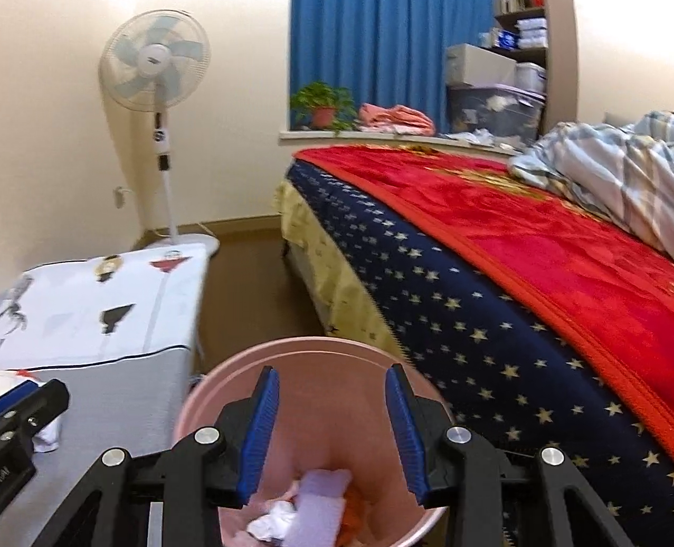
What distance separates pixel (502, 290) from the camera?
9.1 in.
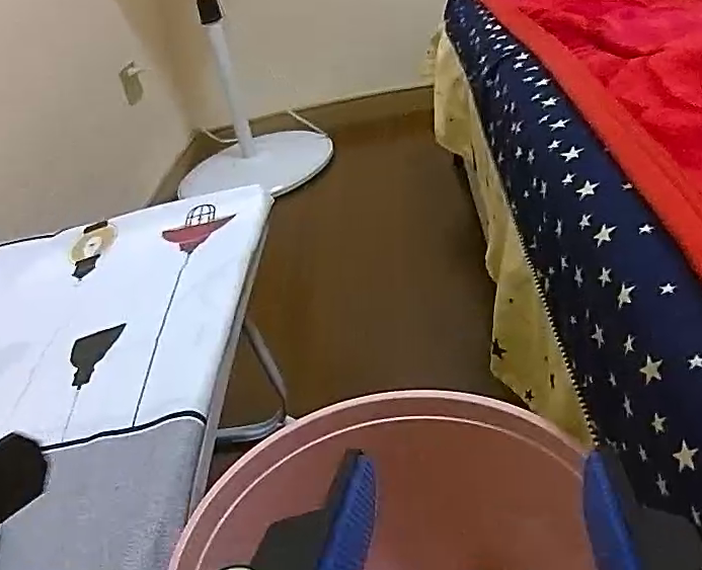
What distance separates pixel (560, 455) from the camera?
12.2 in.
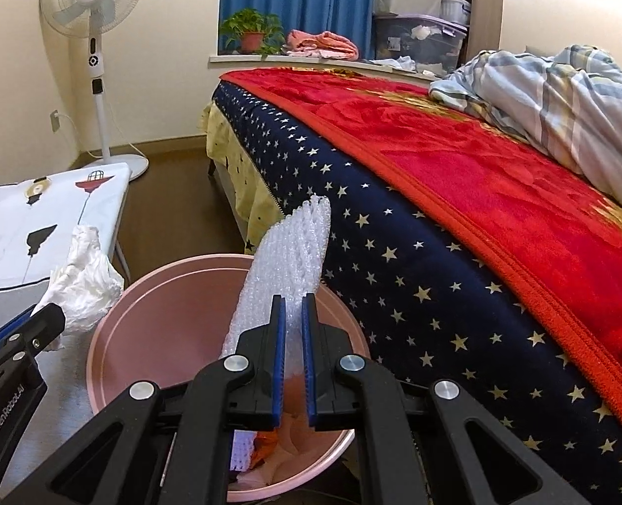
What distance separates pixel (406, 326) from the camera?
8.1 in.
